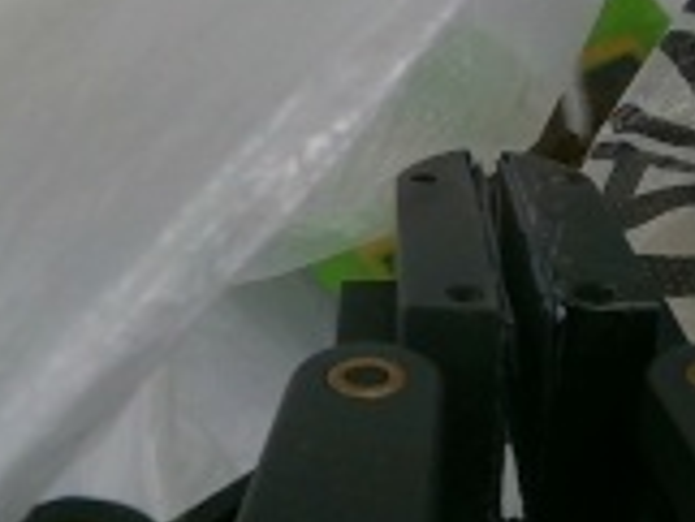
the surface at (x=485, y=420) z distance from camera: 8.0 cm.
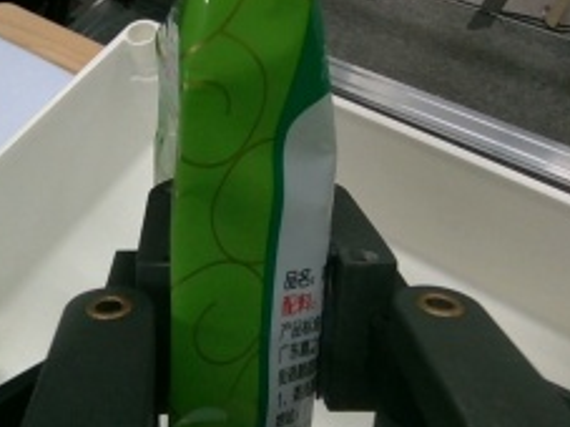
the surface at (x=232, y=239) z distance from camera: 7.2 cm.
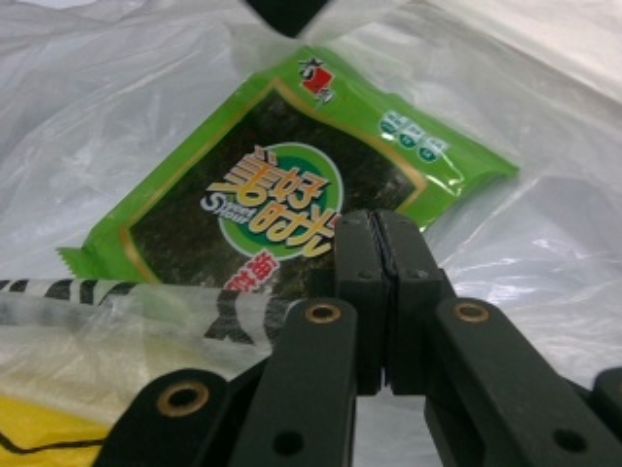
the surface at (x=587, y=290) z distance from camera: 14.0 cm.
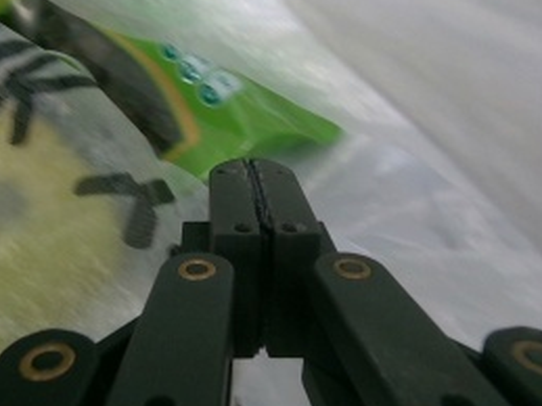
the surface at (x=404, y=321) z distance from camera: 6.5 cm.
